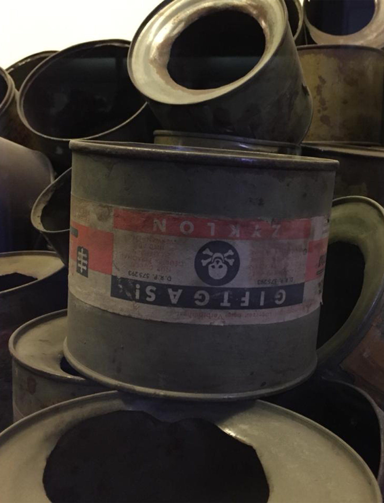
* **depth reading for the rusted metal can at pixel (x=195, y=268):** 49.2 centimetres.
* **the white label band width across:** 6.3 centimetres.
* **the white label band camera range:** 49.2 centimetres.
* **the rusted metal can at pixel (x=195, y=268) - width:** 15.0 centimetres.
